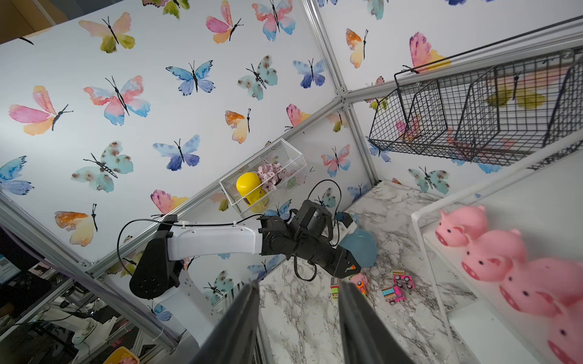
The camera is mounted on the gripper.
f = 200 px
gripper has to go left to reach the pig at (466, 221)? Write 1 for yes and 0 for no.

0

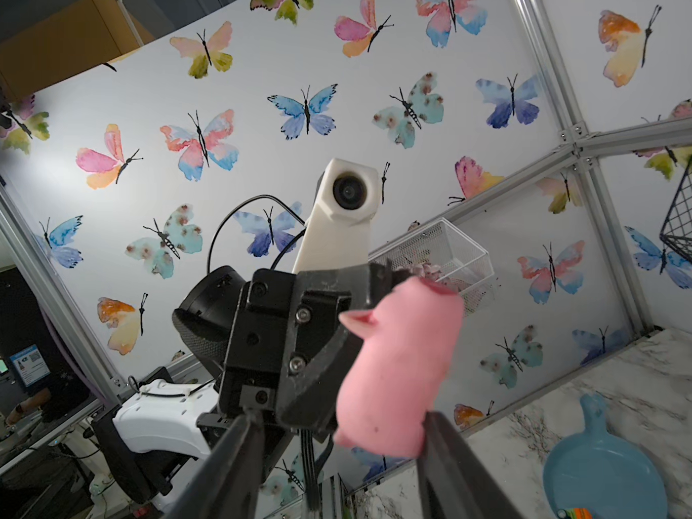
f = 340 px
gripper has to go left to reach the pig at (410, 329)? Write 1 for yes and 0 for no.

0

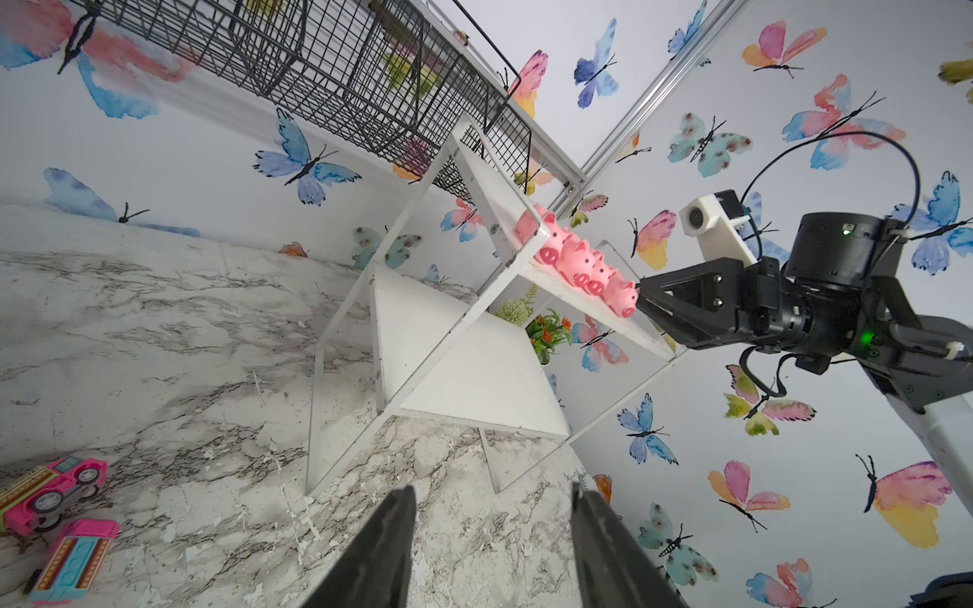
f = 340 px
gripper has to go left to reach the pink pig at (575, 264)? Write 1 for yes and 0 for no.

0

